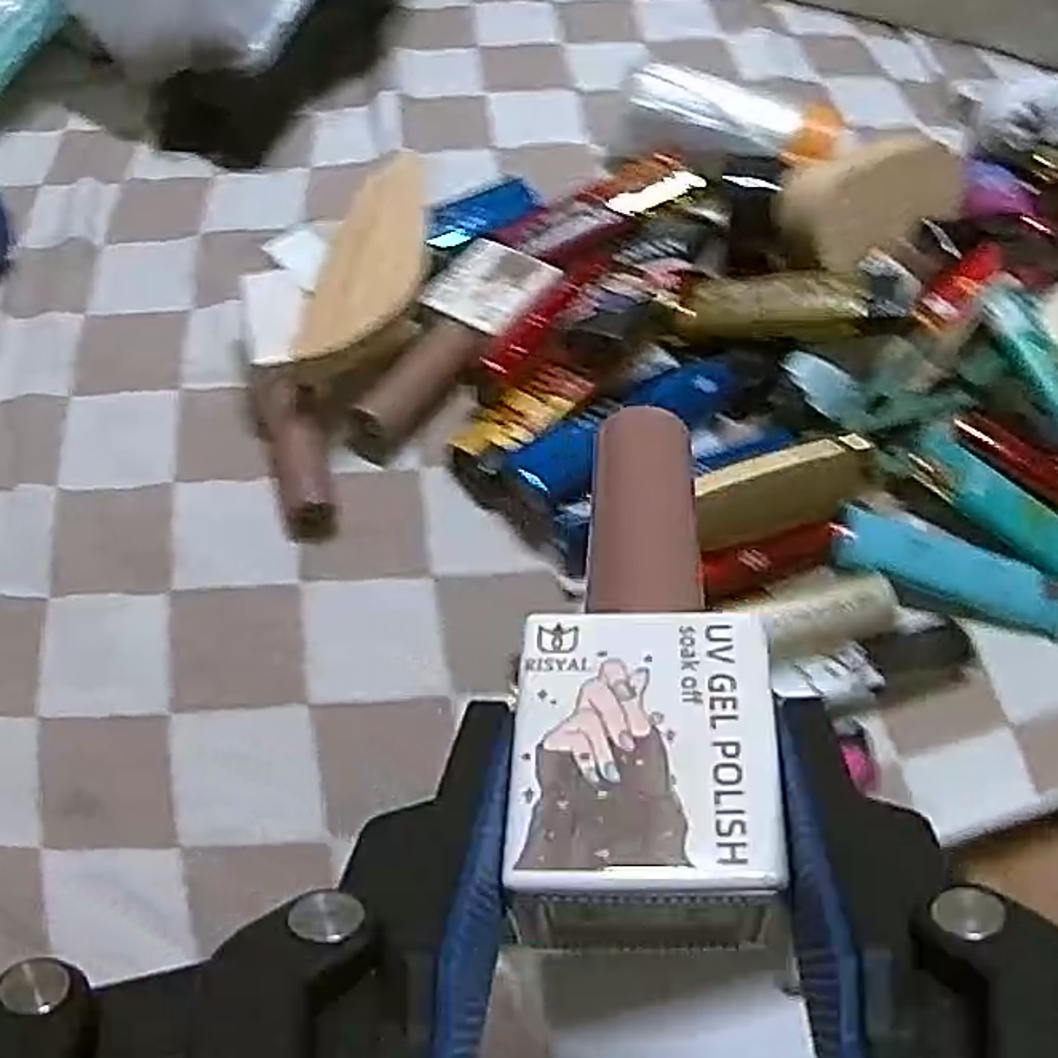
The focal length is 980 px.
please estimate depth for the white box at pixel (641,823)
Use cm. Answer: 10.1 cm.
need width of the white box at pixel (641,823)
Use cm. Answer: 2.9 cm.
